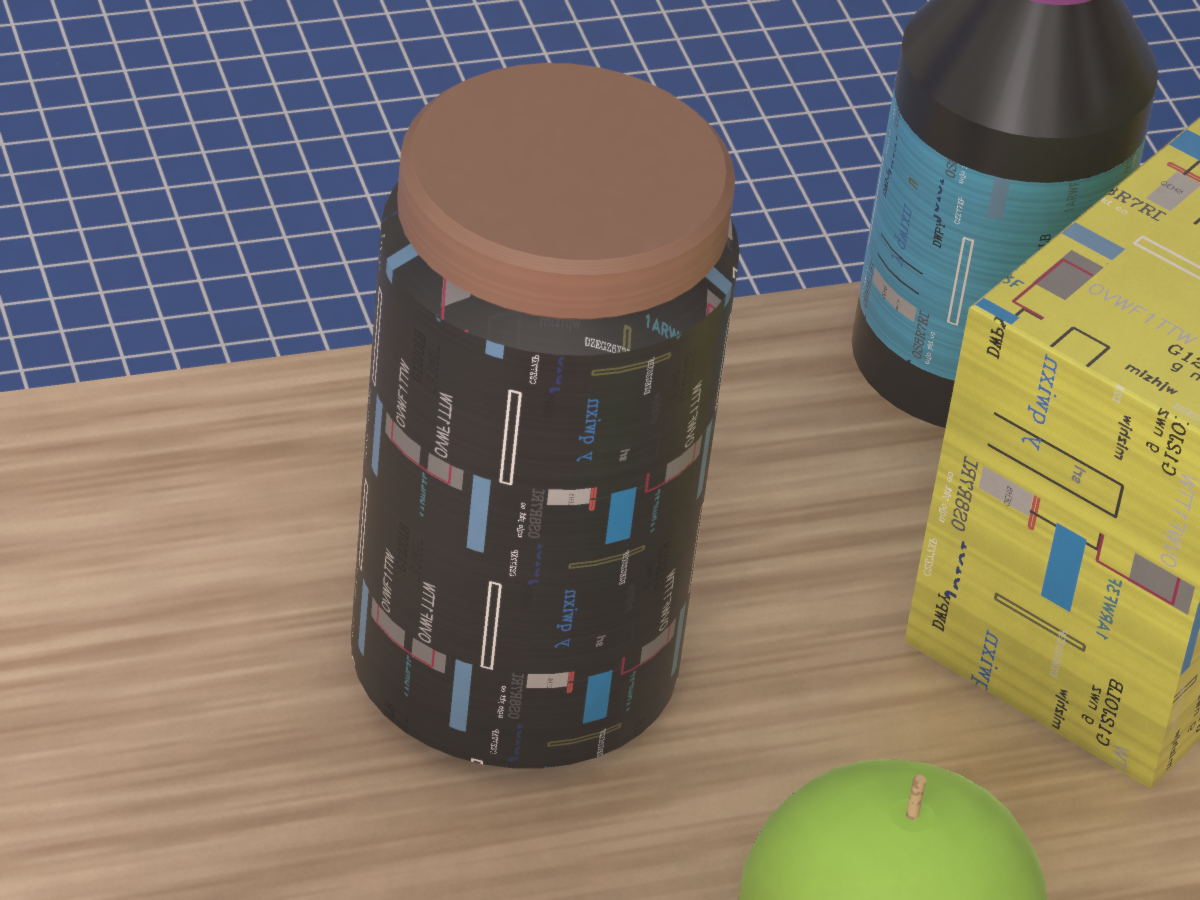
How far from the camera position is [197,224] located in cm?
203.1

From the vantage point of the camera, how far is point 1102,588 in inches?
35.63

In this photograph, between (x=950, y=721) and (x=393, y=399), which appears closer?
(x=393, y=399)

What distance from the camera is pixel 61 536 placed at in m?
0.955

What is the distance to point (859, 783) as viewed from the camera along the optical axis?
33.24 inches

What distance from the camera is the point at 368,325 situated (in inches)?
78.25

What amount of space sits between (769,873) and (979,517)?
114 millimetres

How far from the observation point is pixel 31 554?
0.950 m

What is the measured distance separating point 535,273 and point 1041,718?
0.185 meters

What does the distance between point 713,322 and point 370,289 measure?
1169 millimetres

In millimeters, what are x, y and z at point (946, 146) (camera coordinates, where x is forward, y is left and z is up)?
(961, -78, 68)

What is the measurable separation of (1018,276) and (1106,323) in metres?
0.022

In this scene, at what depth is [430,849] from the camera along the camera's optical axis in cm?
89.6

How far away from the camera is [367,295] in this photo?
200.4 cm

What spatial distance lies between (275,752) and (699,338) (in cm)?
14.1

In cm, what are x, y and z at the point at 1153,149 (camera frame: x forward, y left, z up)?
(214.2, -27.7, 15.0)

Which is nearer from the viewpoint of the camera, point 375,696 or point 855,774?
point 855,774

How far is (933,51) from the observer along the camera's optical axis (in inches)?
37.78

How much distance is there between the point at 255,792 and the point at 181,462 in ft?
0.341

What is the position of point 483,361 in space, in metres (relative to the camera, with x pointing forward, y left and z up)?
(0.834, 0.023, 0.017)
